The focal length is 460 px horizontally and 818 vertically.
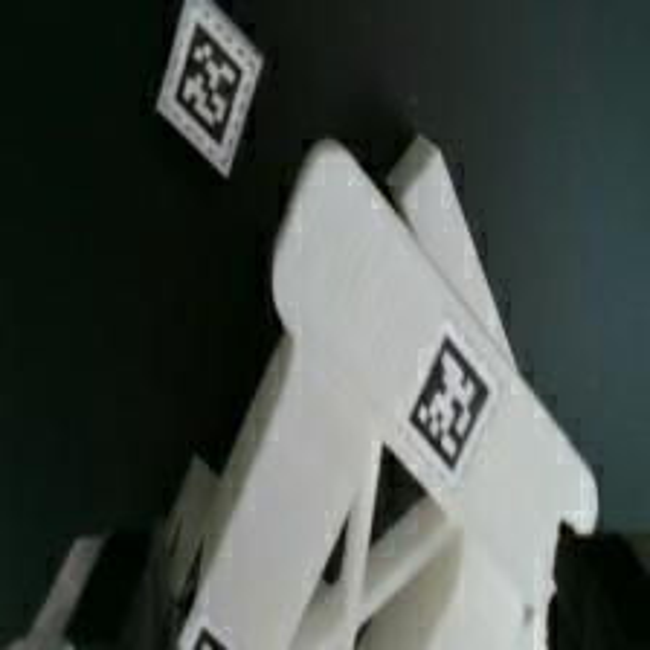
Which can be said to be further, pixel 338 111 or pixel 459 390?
pixel 338 111

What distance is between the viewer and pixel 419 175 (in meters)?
0.197

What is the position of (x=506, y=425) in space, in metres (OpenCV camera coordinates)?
(0.058, 0.020, 0.152)

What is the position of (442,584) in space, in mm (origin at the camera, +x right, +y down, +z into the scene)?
(39, 51, 158)

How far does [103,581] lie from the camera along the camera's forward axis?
71 mm

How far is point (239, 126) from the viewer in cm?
18.5

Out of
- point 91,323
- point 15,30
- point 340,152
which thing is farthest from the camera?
point 91,323

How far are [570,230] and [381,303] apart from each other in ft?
0.507

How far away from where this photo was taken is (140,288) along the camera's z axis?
223 millimetres

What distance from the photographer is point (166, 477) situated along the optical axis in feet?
0.800

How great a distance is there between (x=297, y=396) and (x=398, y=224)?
0.138ft

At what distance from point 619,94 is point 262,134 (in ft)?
0.590

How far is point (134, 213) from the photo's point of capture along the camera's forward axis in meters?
0.216

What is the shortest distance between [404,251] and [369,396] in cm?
2.8

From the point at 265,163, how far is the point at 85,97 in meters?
0.080

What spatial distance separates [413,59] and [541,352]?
0.117 metres

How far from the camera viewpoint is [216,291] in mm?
227

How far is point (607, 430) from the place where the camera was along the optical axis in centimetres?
27.0

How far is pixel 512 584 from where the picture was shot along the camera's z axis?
0.163 m

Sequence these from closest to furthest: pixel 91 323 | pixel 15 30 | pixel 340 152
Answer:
1. pixel 340 152
2. pixel 15 30
3. pixel 91 323

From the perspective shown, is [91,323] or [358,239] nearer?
[358,239]

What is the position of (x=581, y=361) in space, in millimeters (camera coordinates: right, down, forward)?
(142, 13, 259)
